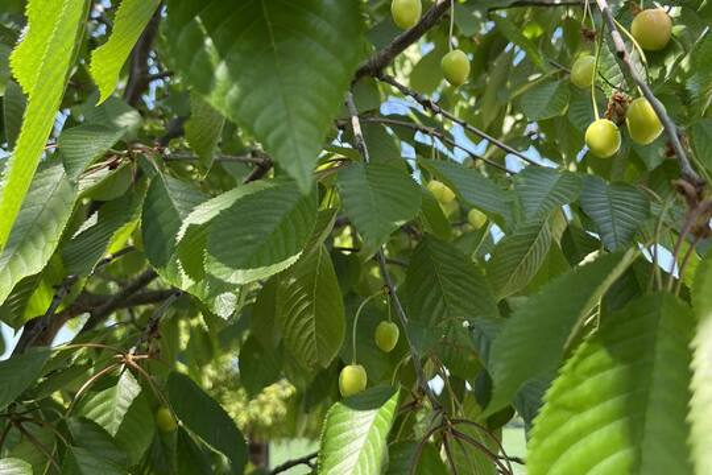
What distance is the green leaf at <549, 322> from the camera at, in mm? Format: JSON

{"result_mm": 407}

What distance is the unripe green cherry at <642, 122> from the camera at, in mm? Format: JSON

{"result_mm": 575}

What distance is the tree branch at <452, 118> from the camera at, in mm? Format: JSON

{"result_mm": 792}

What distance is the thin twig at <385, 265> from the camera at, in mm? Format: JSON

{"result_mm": 688}

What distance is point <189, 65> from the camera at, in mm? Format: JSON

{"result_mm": 413}

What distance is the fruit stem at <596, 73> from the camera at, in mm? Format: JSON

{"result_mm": 588}

